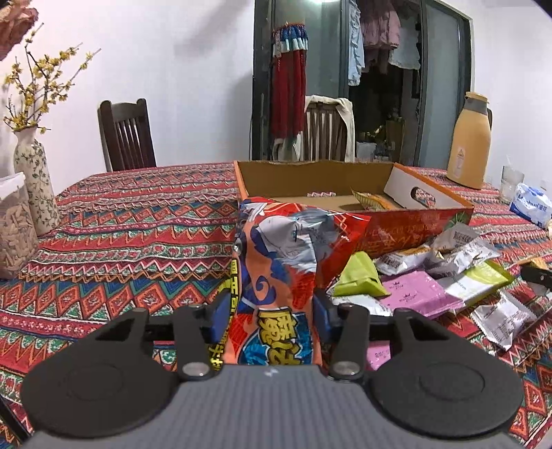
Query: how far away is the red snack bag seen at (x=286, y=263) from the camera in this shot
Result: Roughly 14 centimeters from the viewpoint.
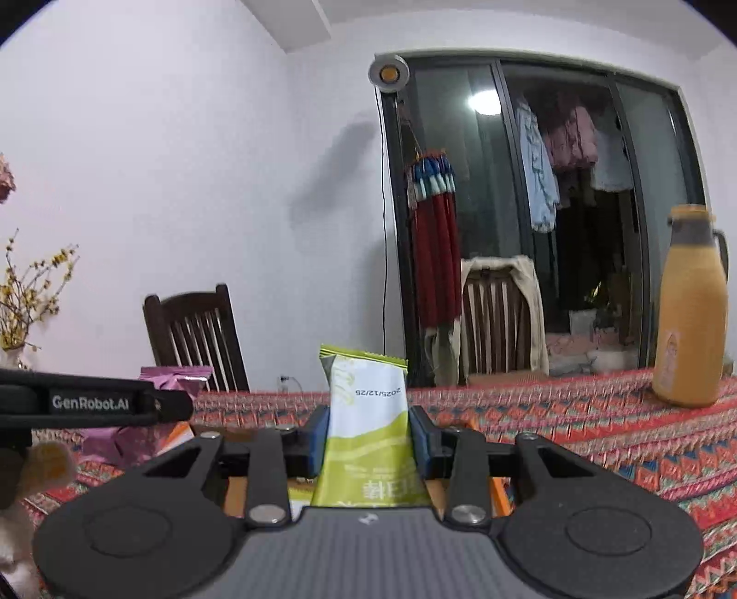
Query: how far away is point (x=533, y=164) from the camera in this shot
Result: Roughly 202 centimeters from the viewpoint.
